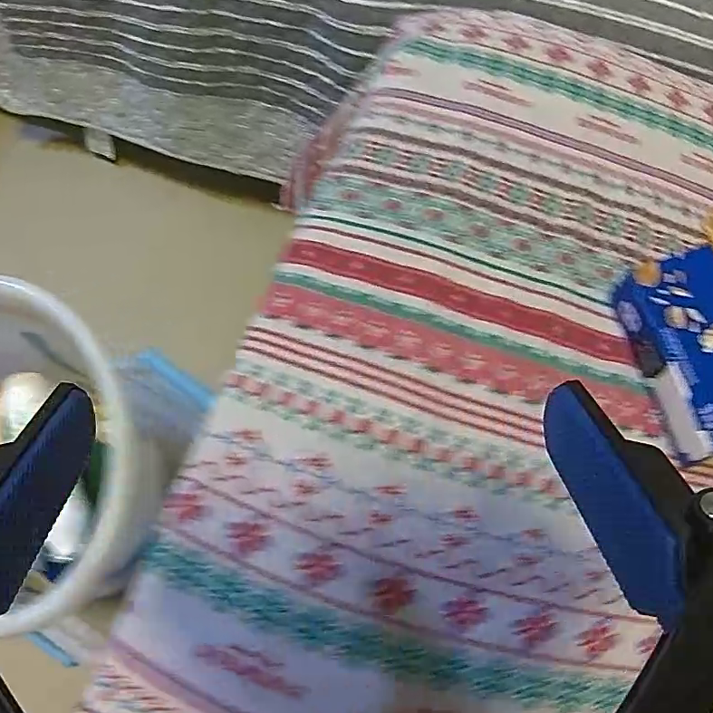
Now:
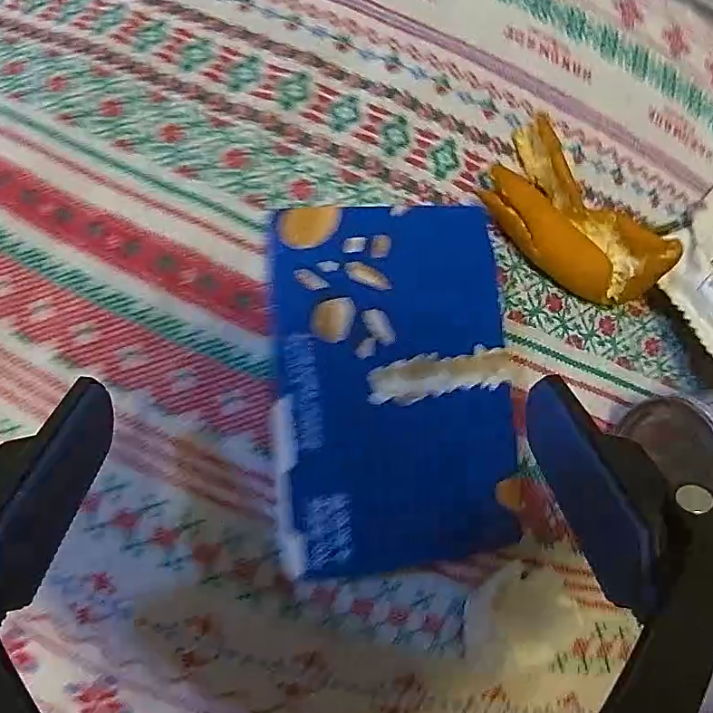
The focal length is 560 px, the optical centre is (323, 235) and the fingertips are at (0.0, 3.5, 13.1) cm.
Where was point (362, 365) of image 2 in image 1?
[695, 336]
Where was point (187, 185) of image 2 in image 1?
[543, 276]
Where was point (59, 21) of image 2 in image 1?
[414, 172]
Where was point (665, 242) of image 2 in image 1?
out of view
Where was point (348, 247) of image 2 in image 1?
[667, 280]
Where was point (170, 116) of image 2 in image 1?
[518, 234]
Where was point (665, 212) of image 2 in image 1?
out of view
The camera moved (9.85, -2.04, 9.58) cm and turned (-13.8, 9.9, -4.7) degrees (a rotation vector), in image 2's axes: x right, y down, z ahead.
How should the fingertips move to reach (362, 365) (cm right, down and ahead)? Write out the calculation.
Same point in image 1: (695, 336)
Lens distortion: too large to triangulate
Estimated depth ≈ 12.8 cm
Right of the camera = (x − centre x) × depth / focal length = (362 − 323) × 12.8 / 560 = 0.9 cm
Down from the camera = (y − centre y) × depth / focal length = (365 − 235) × 12.8 / 560 = 3.0 cm
Offset = (right, down, depth) − fingertips = (0.9, 3.0, 12.8) − (0.0, 3.5, 13.1) = (0.9, -0.5, -0.3) cm
Between the fingers? yes
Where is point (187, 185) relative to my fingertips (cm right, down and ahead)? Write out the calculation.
Same point in image 1: (543, 276)
Lens distortion: too large to triangulate
Estimated depth ≈ 16.0 cm
Right of the camera = (x − centre x) × depth / focal length = (187 − 323) × 16.0 / 560 = -3.9 cm
Down from the camera = (y − centre y) × depth / focal length = (185 − 235) × 16.0 / 560 = -1.4 cm
Offset = (right, down, depth) − fingertips = (-3.9, -1.4, 16.0) − (0.0, 3.5, 13.1) = (-3.9, -4.9, 2.9) cm
Between the fingers? no
